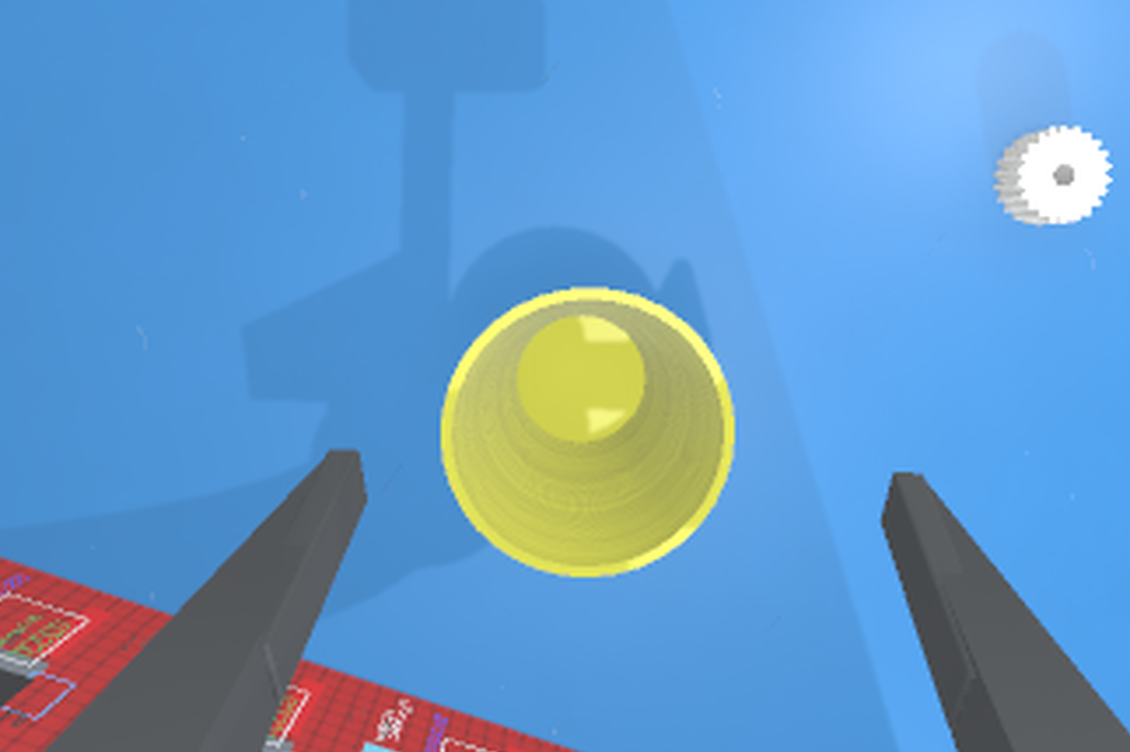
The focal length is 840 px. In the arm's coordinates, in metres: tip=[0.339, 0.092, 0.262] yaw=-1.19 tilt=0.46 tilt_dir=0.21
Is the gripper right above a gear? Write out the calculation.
Gear: at (1051, 176)
Going straight down, the gripper lands at: (590, 356)
Offset right in the image ≈ 0.174 m
Offset up in the image ≈ 0.077 m
Image right, in the arm's axes = (cos(yaw), sin(yaw)) = (cos(-1.19), sin(-1.19)) = (0.372, -0.928)
Image up, in the arm's axes = (-sin(yaw), cos(yaw)) = (0.928, 0.372)
Move = offset right · image right + offset up · image up = 0.174 · (0.372, -0.928) + 0.077 · (0.928, 0.372) = (0.136, -0.133) m
New position = tip + move = (0.339, 0.092) + (0.136, -0.133) = (0.475, -0.041) m
Length of the move = √(0.136² + (-0.133)²) = 0.190 m
Lined up (within 0.02 m)? 0.190 ≥ 0.02, so no
